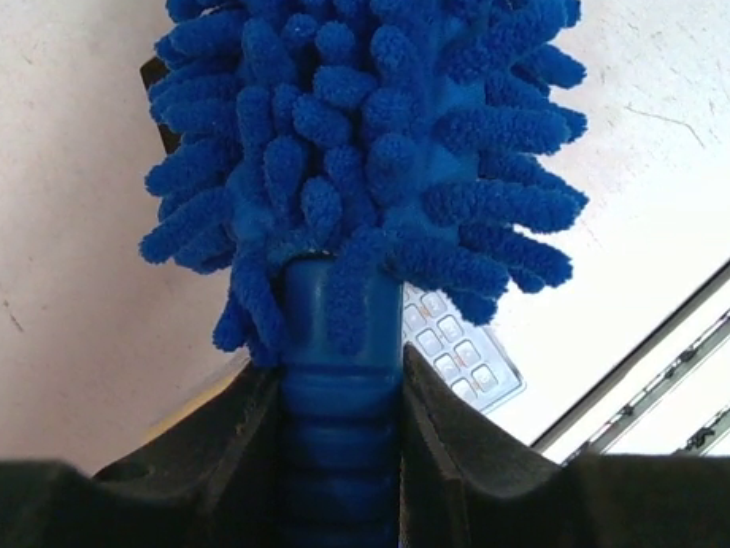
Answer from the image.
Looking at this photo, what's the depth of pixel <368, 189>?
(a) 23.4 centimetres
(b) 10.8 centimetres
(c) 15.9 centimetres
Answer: (b)
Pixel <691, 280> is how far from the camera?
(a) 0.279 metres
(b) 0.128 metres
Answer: (a)
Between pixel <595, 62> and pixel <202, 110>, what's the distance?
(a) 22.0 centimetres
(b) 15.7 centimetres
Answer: (a)
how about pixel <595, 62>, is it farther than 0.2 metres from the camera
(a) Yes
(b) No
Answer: (a)
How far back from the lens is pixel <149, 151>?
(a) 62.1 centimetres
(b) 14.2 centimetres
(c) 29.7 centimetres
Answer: (c)
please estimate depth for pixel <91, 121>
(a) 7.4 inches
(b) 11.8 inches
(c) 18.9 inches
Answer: (b)
